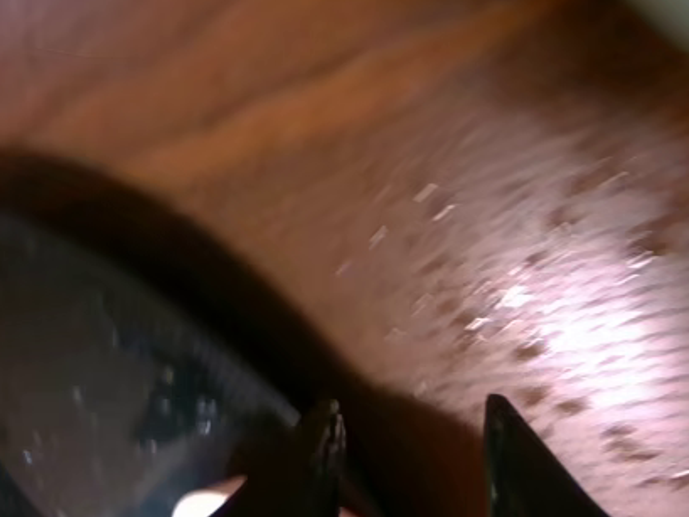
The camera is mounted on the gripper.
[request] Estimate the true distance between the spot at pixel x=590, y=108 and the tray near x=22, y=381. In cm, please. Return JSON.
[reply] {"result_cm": 30.3}
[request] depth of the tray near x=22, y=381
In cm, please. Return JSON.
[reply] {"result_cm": 30.2}
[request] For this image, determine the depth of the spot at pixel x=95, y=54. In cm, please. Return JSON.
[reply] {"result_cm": 18.8}
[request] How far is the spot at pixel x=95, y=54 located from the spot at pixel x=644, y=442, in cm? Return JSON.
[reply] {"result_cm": 21.2}
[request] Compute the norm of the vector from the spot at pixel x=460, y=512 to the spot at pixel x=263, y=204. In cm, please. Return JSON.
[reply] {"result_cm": 13.3}
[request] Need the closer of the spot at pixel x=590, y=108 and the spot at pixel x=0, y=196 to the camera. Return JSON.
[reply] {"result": "spot at pixel x=590, y=108"}
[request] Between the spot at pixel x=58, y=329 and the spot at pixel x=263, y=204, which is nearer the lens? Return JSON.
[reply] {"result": "spot at pixel x=263, y=204"}
